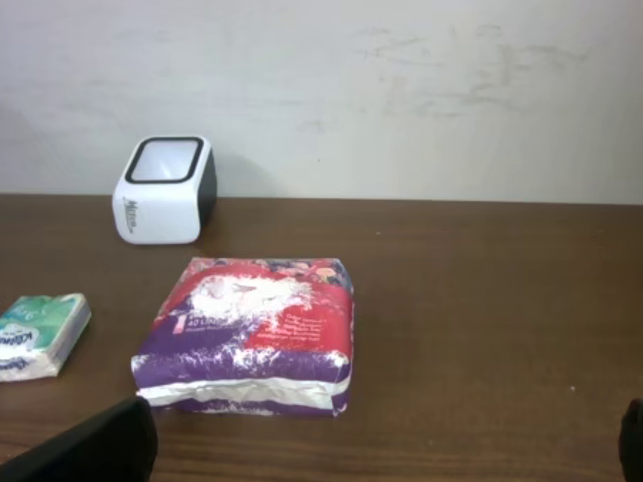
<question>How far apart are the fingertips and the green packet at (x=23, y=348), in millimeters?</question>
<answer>342 millimeters.</answer>
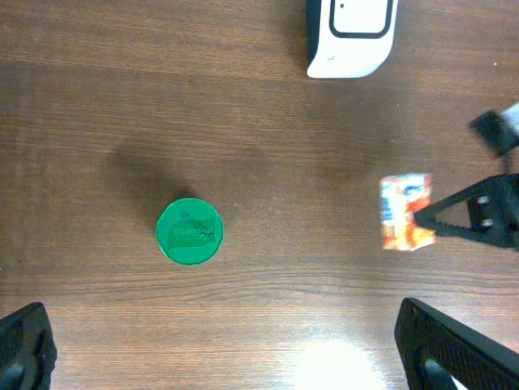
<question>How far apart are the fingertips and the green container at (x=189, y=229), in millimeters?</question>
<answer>247 millimeters.</answer>
